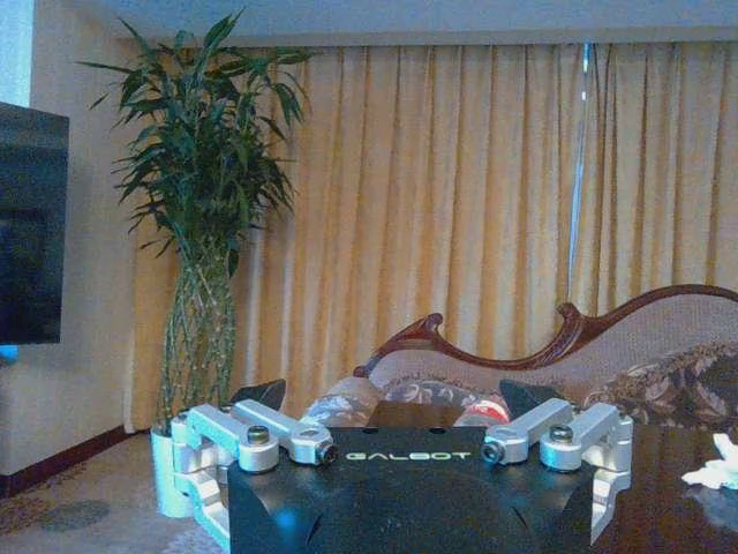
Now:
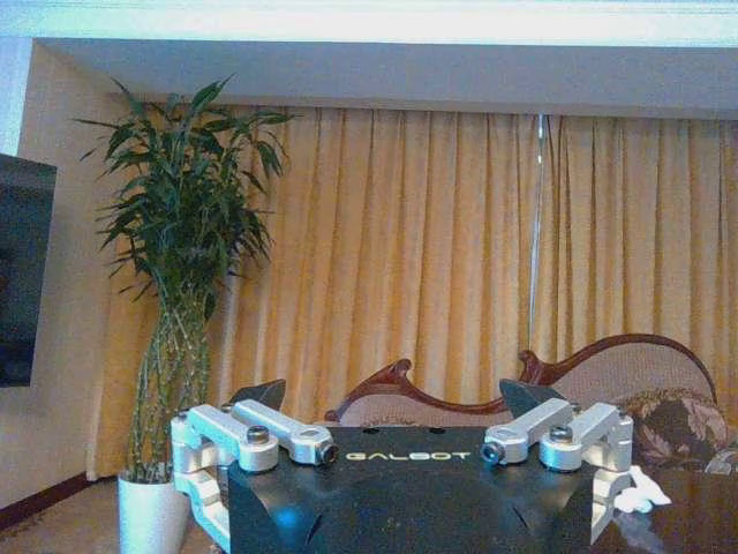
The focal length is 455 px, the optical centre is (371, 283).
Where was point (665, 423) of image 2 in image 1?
[722, 379]
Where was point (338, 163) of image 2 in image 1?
[362, 107]
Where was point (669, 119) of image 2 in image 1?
[735, 42]
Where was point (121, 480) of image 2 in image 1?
[154, 434]
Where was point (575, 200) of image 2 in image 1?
[623, 140]
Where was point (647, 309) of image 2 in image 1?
[701, 258]
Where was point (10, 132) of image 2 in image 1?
[20, 80]
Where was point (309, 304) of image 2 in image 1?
[335, 258]
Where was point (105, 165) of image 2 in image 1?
[119, 114]
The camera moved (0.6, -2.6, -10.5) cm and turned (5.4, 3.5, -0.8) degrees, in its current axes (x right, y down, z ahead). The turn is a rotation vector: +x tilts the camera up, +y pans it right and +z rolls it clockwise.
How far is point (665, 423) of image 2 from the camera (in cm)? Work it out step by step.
In image 1: (722, 379)
Lens distortion: small
Without the rotation = (722, 379) rotated by (-5.4, -3.5, 0.8) degrees = (686, 424)
Parallax in x = 686 - 665 = 21 px
Pixels from centre = 686 - 371 = 315 px
Depth = (focal length * move right - pixels from centre * move ahead) / parallax = (455 * 0.6 - 315 * (-10.5)) / 21 = (273 - (-3307.5)) / 21 = 3580.5 / 21 = 170.5 cm
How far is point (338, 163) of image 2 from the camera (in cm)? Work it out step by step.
In image 1: (362, 107)
Lens distortion: small
Without the rotation = (362, 107) rotated by (-5.4, -3.5, 0.8) degrees = (337, 154)
Parallax in y = 154 - 163 = -9 px, too small to triangulate
Depth by eye ~ 270.2 cm
